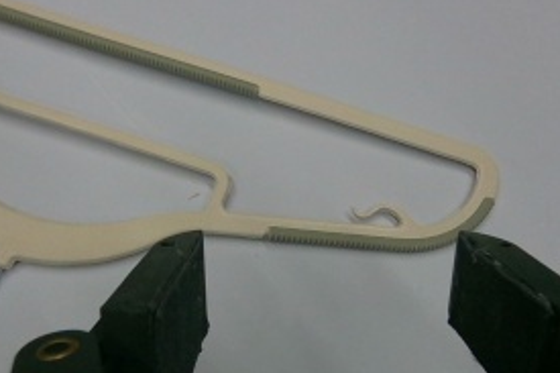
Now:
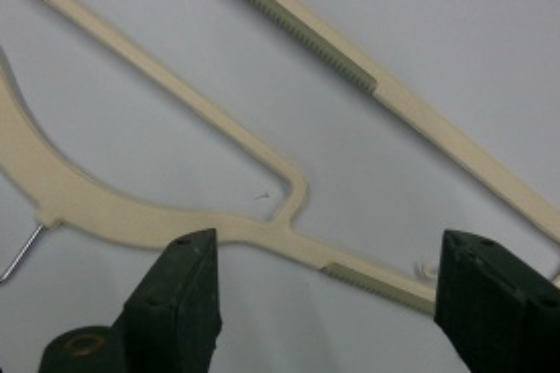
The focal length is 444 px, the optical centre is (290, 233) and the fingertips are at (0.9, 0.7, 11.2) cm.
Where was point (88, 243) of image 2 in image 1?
[45, 274]
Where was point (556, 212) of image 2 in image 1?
[449, 141]
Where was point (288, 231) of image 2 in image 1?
[222, 214]
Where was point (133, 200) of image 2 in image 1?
[80, 225]
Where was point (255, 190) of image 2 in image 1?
[187, 192]
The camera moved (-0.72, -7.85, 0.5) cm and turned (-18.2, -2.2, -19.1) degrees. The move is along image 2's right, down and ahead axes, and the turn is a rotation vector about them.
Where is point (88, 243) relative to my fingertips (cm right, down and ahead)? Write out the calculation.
Same point in image 1: (45, 274)
Lens distortion: small
Without the rotation = (45, 274) rotated by (18.2, 2.2, 19.1) degrees = (79, 51)
Disparity in y = 51 − 243 = -192 px
Pixels from centre = 51 − 233 = -182 px
Depth = (focal length × move down − pixels from centre × move ahead) ÷ disparity = (444 × (-7.85) − (-182) × 0.5) ÷ (-192) = (-3485.4 − (-91)) ÷ (-192) = -3394.4 ÷ (-192) = 17.7 cm
Right of the camera = (x − centre x) × depth ÷ focal length = (88 − 290) × 17.7 ÷ 444 = -8.1 cm
Down from the camera = (y − centre y) × depth ÷ focal length = (243 − 233) × 17.7 ÷ 444 = 0.4 cm
Offset = (right, down, depth) − fingertips = (-8.1, 0.4, 17.7) − (0.9, 0.7, 11.2) = (-9.0, -0.3, 6.5) cm
If I closed now, would that point be between the fingertips? no
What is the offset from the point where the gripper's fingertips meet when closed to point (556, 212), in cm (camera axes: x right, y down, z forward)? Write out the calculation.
Same point in image 1: (449, 141)
Lens distortion: small
Without the rotation = (449, 141) rotated by (18.2, 2.2, 19.1) degrees = (536, 49)
Disparity in y = 49 − 212 = -163 px
Pixels from centre = 49 − 233 = -184 px
Depth = (focal length × move down − pixels from centre × move ahead) ÷ disparity = (444 × (-7.85) − (-184) × 0.5) ÷ (-163) = (-3485.4 − (-92)) ÷ (-163) = -3393.4 ÷ (-163) = 20.8 cm
Right of the camera = (x − centre x) × depth ÷ focal length = (556 − 290) × 20.8 ÷ 444 = 12.5 cm
Down from the camera = (y − centre y) × depth ÷ focal length = (212 − 233) × 20.8 ÷ 444 = -1.0 cm
Offset = (right, down, depth) − fingertips = (12.5, -1.0, 20.8) − (0.9, 0.7, 11.2) = (11.6, -1.7, 9.6) cm
If I closed now, would that point be between the fingertips? no
